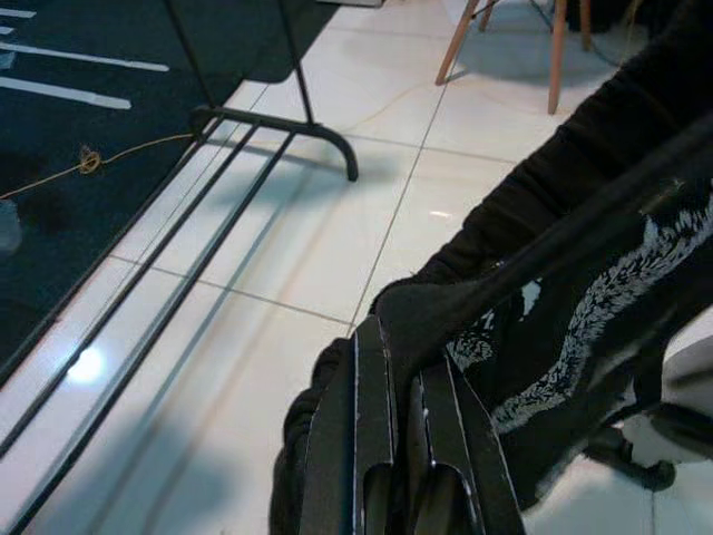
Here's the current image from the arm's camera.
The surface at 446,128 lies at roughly 128.6 centimetres from the camera.
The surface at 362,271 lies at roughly 100.1 centimetres from the camera.
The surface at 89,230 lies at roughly 110.2 centimetres from the camera.
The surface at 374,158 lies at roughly 122.1 centimetres from the camera.
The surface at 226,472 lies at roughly 76.7 centimetres from the camera.
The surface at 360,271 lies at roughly 100.1 centimetres from the camera.
